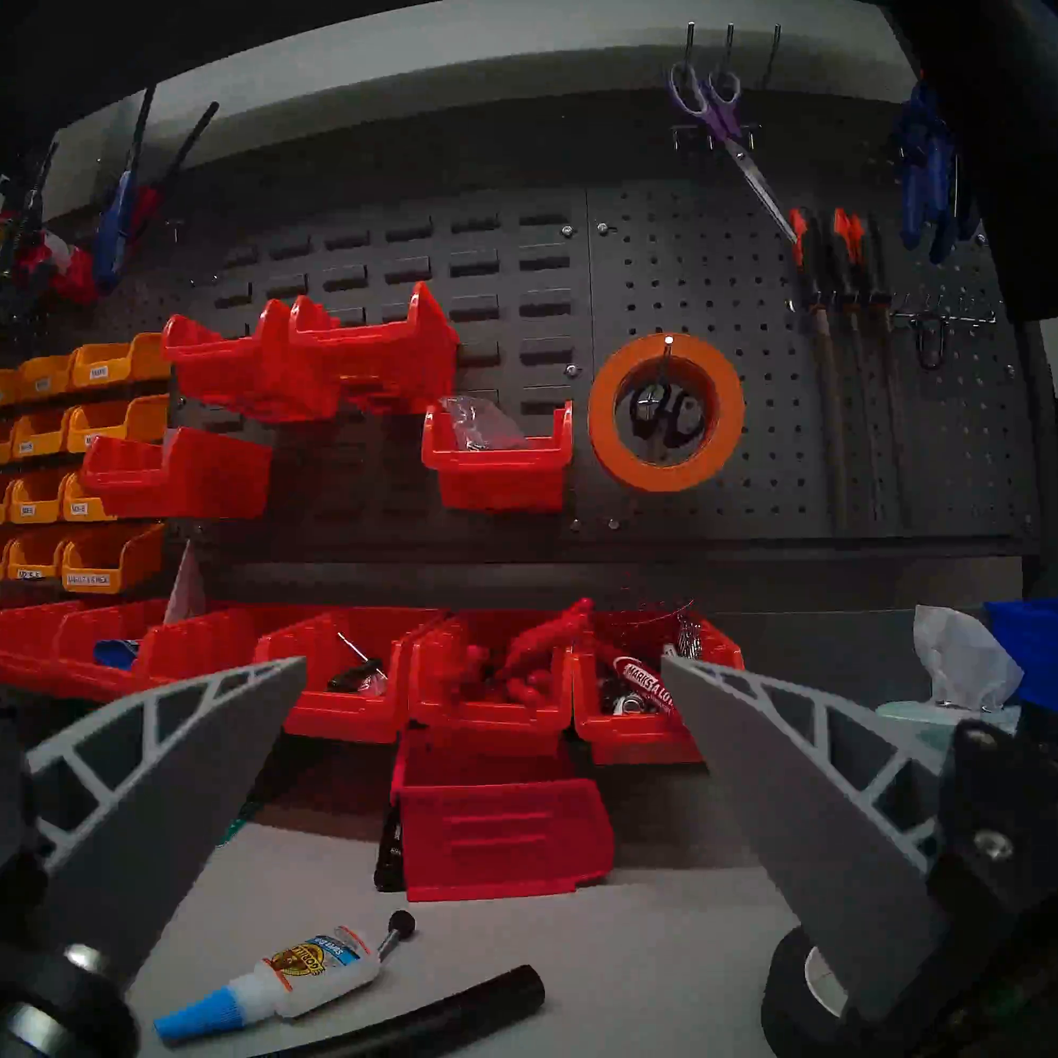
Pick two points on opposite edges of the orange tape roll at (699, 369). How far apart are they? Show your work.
True span ~ 11.2 cm
Opposite edges: (588, 413), (744, 413)
Span in pixels = 744 - 588 = 156 px
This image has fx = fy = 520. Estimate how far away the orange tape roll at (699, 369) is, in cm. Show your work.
Distance from the camera = focal length * true span / span in pixels = 520 * 11.2 / 156 = 37.3 cm
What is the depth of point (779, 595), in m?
0.464
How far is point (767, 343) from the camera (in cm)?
47.4
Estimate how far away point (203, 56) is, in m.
0.590
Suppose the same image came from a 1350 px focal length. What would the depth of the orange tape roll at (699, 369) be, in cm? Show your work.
Distance from the camera = focal length * true span / span in pixels = 1350 * 11.2 / 156 = 96.9 cm
